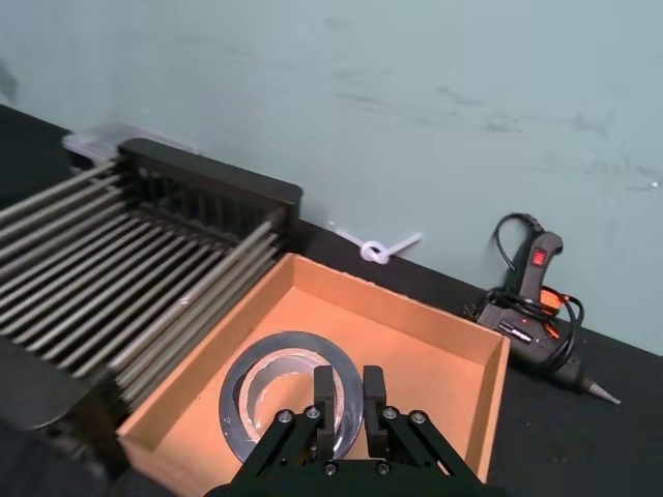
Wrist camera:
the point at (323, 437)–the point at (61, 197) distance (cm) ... 36.5
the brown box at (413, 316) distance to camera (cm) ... 35.3
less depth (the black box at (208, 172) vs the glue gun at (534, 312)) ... glue gun
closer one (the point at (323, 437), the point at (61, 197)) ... point at (323, 437)
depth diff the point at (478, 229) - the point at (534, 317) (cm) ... 5.8
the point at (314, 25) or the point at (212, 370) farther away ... point at (314, 25)
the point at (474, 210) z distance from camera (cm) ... 38.0
